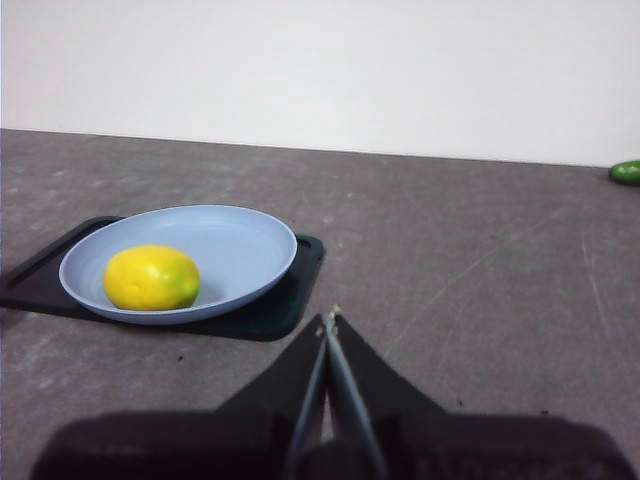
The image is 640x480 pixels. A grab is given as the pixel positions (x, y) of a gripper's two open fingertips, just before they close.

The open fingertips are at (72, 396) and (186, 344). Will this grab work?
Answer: No

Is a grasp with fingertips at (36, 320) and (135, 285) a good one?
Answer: Yes

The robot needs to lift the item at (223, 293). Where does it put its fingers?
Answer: [[39, 312], [130, 282]]

